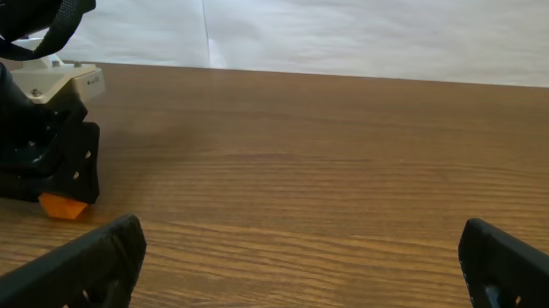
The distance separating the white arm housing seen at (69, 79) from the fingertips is 28.1 centimetres.
